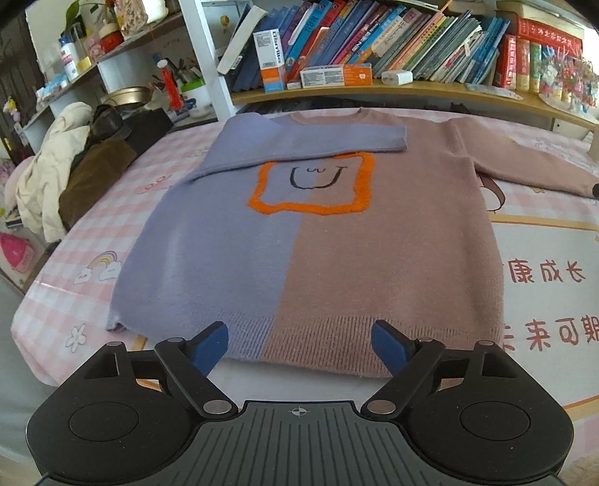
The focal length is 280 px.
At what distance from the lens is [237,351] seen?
180 millimetres

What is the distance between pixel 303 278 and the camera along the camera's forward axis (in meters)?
0.218

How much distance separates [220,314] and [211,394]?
0.486 feet

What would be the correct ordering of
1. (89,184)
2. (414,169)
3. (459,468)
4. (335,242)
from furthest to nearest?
(89,184) → (414,169) → (335,242) → (459,468)

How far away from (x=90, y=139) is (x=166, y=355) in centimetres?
71.7

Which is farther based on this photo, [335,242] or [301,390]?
[335,242]

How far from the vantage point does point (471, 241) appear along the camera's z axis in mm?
212

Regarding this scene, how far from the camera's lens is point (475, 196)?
248 mm

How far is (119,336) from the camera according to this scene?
21.8 cm

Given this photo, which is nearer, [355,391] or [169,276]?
[355,391]

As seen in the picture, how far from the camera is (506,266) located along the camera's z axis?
0.638ft

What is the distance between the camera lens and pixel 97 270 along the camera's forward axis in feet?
0.954

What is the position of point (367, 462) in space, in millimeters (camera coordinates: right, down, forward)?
(13, 39, 43)

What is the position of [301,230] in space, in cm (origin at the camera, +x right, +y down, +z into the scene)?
(0.1, -2.6, 25.5)

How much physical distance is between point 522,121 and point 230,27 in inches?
29.16

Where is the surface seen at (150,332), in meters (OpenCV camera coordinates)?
(-0.124, 0.061, 0.203)

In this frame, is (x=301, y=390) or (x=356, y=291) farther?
(x=356, y=291)

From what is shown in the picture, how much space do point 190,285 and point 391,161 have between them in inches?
10.34

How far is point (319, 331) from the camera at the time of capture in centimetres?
18.4

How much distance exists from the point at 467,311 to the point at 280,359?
133 millimetres

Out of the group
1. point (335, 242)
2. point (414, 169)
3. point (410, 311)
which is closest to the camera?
point (410, 311)

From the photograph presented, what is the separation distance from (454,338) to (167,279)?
0.803ft

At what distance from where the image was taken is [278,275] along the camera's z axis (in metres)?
0.225
